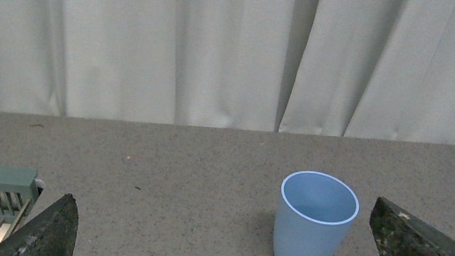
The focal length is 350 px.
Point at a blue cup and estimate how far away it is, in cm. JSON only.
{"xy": [317, 210], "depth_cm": 41.5}
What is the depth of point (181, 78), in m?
0.631
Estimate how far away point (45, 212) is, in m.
0.087
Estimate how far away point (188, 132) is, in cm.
65.2
